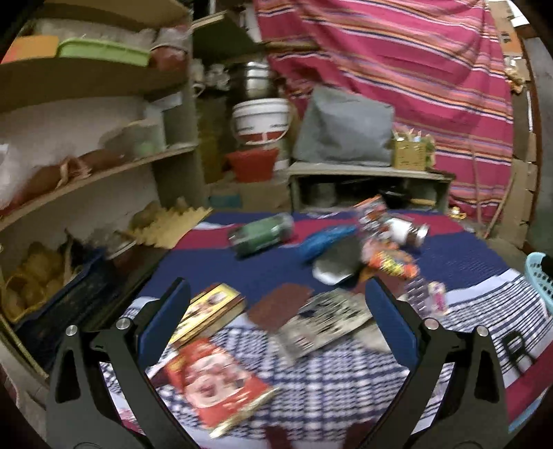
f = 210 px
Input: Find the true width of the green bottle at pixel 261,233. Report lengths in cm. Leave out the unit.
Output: 5.8
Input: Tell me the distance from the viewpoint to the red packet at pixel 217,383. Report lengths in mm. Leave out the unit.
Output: 160
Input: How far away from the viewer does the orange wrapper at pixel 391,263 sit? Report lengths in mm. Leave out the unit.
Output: 292
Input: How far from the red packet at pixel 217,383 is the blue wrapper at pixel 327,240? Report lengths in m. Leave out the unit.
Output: 0.271
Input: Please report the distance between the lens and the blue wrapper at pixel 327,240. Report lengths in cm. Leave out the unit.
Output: 35.2
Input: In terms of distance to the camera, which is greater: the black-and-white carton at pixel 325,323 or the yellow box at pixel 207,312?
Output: yellow box
